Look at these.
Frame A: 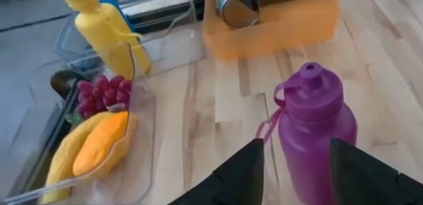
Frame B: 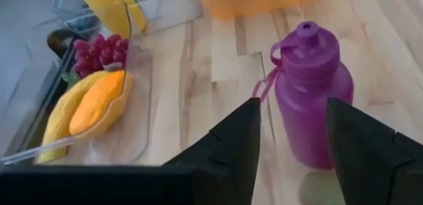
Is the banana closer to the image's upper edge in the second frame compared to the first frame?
Yes.

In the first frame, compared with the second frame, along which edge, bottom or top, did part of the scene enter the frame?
Top.

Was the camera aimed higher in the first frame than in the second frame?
Yes.

